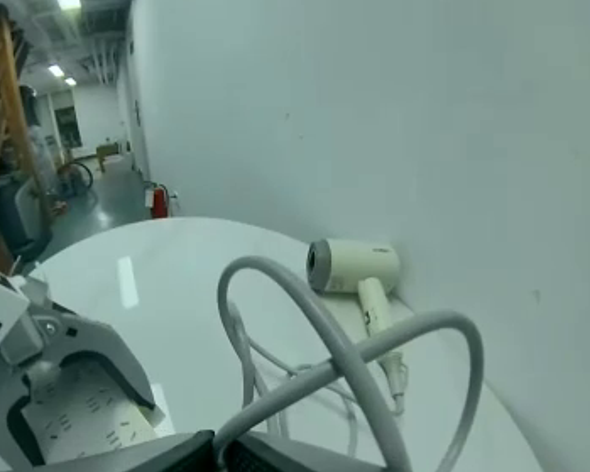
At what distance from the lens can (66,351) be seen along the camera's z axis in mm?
111

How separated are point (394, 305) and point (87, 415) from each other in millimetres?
395

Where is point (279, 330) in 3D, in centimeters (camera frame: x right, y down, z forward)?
(-1.5, 11.2, 29.1)

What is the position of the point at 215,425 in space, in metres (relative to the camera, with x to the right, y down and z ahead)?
(-0.061, 0.162, 0.171)

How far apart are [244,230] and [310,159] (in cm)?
18.9

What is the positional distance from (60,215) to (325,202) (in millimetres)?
3112

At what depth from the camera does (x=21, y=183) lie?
1.264m

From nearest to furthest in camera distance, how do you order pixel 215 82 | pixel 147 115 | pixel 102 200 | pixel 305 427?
pixel 305 427
pixel 215 82
pixel 147 115
pixel 102 200

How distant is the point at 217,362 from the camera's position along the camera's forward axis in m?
0.232

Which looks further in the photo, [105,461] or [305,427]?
[305,427]

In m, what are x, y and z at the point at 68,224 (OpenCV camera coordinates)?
(-2.265, -0.257, 1.990)

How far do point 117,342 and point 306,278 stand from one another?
0.288 m

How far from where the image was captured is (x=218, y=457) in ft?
0.247

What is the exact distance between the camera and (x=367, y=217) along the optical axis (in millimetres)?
419

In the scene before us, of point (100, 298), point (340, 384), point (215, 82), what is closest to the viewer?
point (340, 384)

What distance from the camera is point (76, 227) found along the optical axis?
6.403 ft

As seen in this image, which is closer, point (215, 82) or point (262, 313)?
point (262, 313)

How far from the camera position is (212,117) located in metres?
0.885

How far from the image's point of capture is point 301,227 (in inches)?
22.27

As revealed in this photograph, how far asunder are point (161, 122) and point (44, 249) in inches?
57.39

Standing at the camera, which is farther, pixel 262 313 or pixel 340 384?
pixel 262 313

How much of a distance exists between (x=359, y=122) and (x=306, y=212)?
20.6 cm

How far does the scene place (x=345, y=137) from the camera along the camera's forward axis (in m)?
0.431
